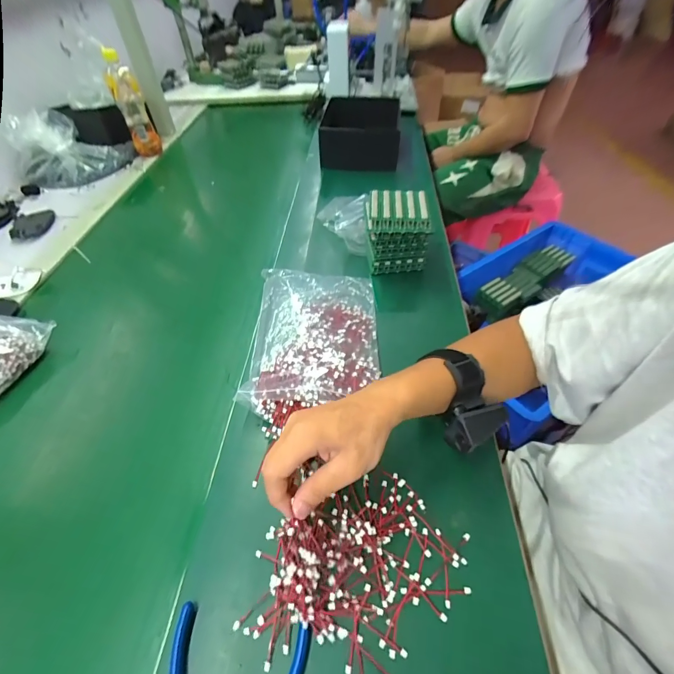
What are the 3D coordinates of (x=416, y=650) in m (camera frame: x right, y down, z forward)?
(0.061, 0.241, 0.273)

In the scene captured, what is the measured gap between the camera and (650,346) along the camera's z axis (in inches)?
10.20

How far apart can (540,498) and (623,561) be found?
7.73 inches

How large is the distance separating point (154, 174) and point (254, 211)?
699mm

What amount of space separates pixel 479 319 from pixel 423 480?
1.999 feet

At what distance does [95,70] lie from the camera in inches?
37.45

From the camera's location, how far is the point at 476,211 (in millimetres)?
1273

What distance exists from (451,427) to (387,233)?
1.002ft

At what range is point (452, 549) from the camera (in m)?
0.316

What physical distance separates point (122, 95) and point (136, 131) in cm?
8.1

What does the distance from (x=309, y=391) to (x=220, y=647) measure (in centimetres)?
22.3

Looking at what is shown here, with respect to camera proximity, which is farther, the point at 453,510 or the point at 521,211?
the point at 521,211

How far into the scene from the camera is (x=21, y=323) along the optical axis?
0.485 m

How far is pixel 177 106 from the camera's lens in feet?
4.286

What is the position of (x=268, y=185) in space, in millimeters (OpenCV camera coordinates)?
(-298, -663, 1551)

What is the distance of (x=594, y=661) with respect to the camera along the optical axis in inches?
14.01

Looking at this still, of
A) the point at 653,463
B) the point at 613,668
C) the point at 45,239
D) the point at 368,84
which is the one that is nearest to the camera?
the point at 653,463

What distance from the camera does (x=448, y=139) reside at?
138.0 cm

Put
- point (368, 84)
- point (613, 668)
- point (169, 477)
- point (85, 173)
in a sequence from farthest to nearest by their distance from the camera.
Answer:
point (368, 84) > point (85, 173) > point (169, 477) > point (613, 668)

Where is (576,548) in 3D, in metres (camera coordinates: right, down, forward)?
(0.214, 0.188, 0.316)

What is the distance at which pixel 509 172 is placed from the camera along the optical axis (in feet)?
3.850

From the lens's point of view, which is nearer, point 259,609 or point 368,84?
point 259,609

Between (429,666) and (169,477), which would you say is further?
(169,477)
